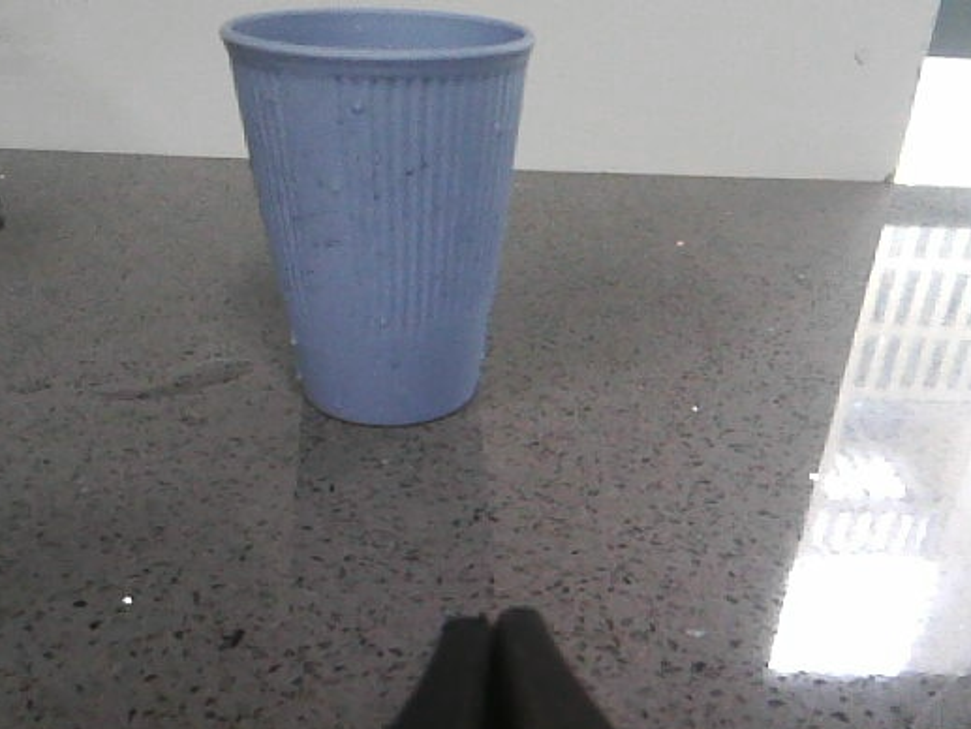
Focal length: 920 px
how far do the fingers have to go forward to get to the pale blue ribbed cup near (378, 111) 13.4 centimetres.
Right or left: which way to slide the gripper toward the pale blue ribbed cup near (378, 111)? From what I can see, left.
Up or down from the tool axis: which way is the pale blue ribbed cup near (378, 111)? It's up in the gripper's frame.
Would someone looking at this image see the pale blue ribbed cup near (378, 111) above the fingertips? Yes.
